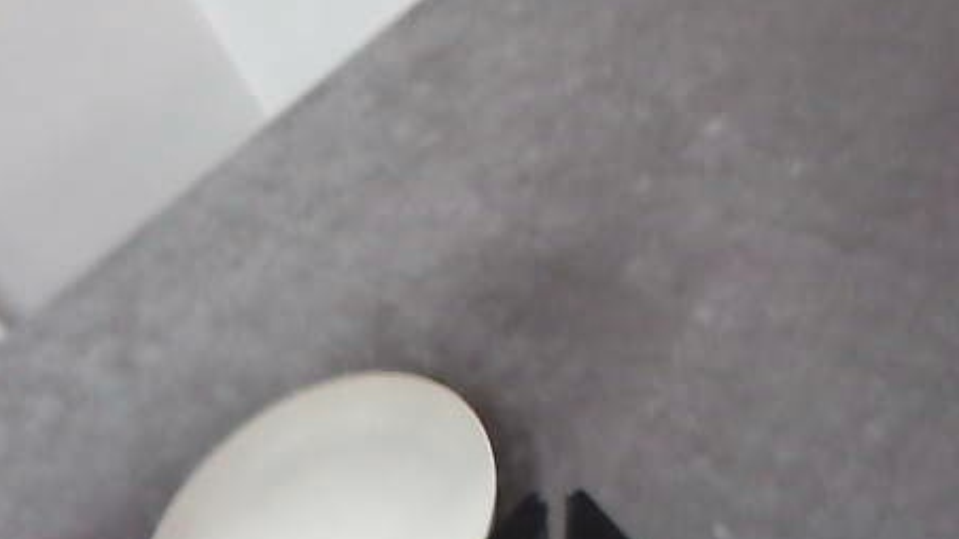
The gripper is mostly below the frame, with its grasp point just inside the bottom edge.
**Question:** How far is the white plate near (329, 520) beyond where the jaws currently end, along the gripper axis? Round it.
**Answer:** Approx. 34cm.

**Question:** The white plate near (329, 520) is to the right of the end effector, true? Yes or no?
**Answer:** No.

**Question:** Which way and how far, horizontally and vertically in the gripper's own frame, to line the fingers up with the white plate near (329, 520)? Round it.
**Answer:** 12cm left, 23cm down.

